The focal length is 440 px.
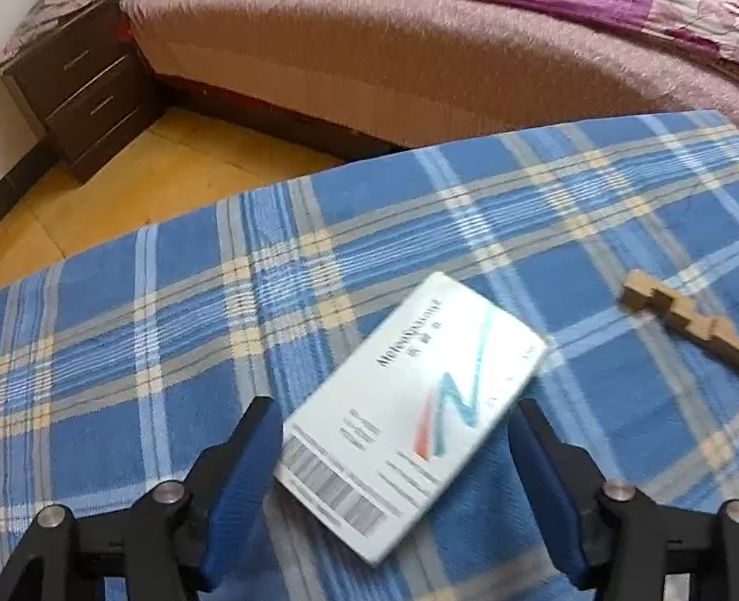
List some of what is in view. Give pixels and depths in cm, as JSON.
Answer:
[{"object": "dark wooden nightstand", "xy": [85, 91], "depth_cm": 105.4}, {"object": "purple cover", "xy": [548, 6], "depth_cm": 51.0}, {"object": "blue plaid table cloth", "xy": [120, 334], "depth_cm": 17.8}]

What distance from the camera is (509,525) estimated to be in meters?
0.12

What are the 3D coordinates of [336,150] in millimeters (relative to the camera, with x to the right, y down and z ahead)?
(-83, -358, 1008)

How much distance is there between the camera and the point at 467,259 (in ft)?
0.58

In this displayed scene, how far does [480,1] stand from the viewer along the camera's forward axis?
0.56 m

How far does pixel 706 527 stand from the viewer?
0.06 meters

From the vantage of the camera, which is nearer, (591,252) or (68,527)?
(68,527)

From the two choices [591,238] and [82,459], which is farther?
[591,238]

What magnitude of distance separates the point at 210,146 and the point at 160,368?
1.19 m

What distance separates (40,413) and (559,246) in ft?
0.83

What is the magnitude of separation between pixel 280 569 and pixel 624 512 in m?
0.11

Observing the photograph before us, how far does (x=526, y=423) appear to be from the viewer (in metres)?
0.10

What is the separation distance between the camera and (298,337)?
0.17 m

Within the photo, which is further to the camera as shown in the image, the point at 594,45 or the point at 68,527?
the point at 594,45

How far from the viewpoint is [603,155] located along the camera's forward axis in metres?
0.21

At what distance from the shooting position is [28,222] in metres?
1.18

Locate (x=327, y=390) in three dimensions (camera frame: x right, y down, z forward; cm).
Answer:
(-1.3, 2.8, 13.3)

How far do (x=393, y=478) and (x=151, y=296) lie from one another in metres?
0.14
